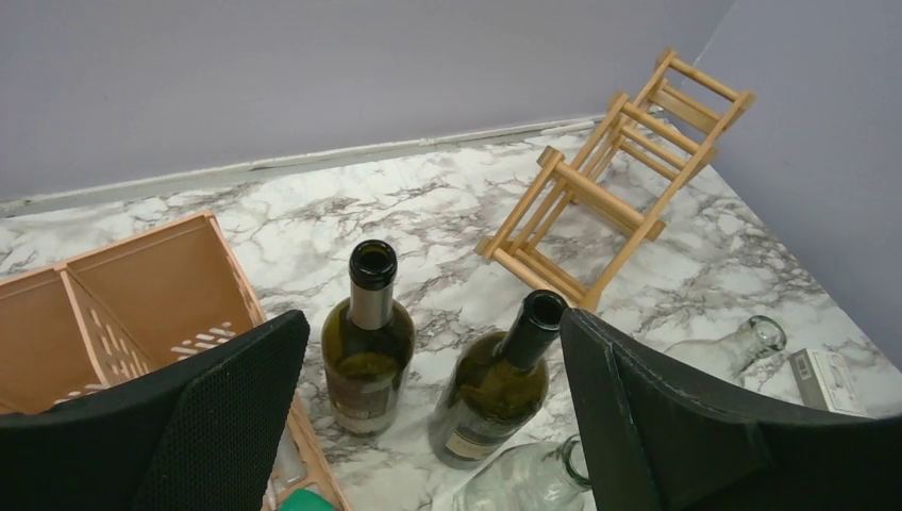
camera range to the bottle at (367, 329):
32 centimeters
the bottle at (367, 329) horizontal side vs hand:
Left
